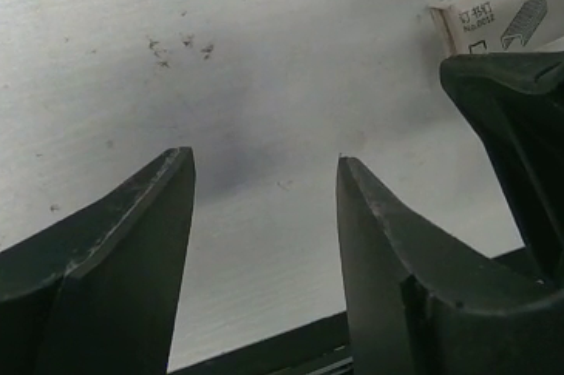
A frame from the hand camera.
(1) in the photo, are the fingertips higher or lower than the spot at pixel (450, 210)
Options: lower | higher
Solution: higher
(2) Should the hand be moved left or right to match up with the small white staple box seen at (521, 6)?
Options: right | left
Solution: right
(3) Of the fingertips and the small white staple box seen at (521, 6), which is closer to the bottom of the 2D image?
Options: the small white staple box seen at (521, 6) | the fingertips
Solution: the fingertips
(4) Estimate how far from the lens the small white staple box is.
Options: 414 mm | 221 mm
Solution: 221 mm
